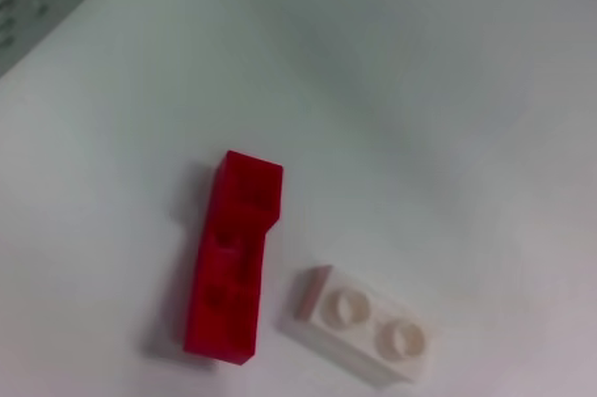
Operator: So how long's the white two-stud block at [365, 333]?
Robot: 3.3 centimetres
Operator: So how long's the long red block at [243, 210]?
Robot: 4.9 centimetres
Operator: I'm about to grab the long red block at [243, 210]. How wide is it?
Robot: 1.6 centimetres
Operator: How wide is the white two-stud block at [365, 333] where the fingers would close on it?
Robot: 2.1 centimetres
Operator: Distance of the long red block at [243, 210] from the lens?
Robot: 19.5 centimetres
